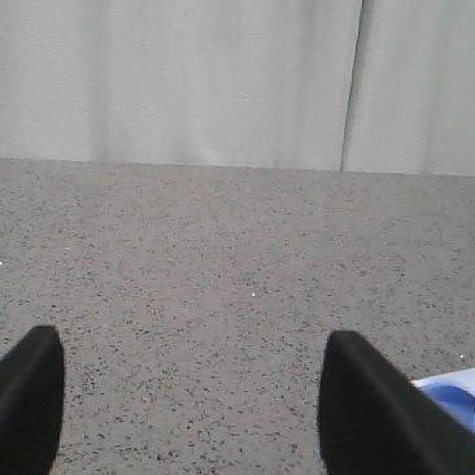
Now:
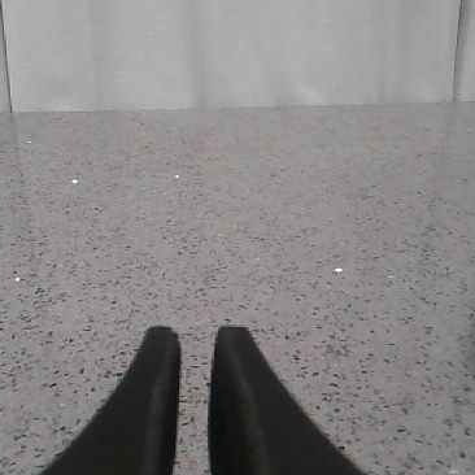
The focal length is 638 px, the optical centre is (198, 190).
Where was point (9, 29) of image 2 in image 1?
out of view
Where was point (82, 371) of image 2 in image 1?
out of view
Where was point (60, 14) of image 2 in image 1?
out of view
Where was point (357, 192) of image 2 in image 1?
[243, 275]
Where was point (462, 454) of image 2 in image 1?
out of view
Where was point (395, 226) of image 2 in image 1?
[274, 318]
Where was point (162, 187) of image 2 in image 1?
[51, 259]
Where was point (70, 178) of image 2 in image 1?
out of view
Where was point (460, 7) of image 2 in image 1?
[351, 84]
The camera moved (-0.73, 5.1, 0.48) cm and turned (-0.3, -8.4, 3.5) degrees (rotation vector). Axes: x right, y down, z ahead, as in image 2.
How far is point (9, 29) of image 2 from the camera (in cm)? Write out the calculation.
In image 1: out of view, so can't triangulate
Estimated depth ≈ 58.7 cm
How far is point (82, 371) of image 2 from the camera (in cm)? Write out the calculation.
In image 1: out of view, so can't triangulate
Estimated depth ≈ 25.8 cm
